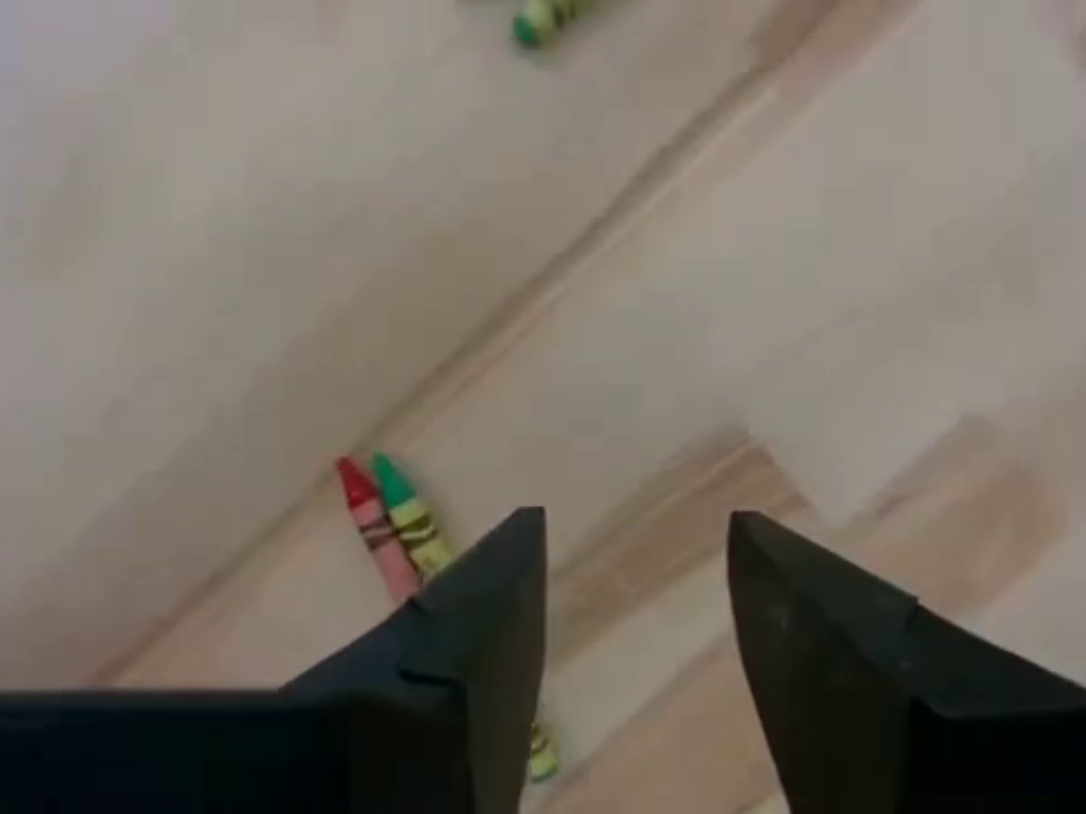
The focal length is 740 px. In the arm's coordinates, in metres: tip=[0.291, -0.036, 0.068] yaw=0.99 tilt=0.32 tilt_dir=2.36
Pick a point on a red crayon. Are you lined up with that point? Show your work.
Red crayon: pixel (365, 500)
Spot straight below the gripper: (595, 478)
Error right in the image ~ -0.057 m
Error up in the image ~ -0.004 m
Image right, in the arm's axes = (cos(yaw), sin(yaw)) = (cos(0.99), sin(0.99)) = (0.549, 0.836)
Image up, in the arm's axes = (-sin(yaw), cos(yaw)) = (-0.836, 0.549)
Move = error right * image right + error up * image up = -0.057 * (0.549, 0.836) + (-0.004) * (-0.836, 0.549) = (-0.028, -0.050) m
Target = tip + move = (0.291, -0.036) + (-0.028, -0.050) = (0.263, -0.086) m
Distance to move = sqrt((-0.028)**2 + (-0.050)**2) = 0.057 m
Lined up (within 0.02 m)? 0.057 >= 0.02, so no
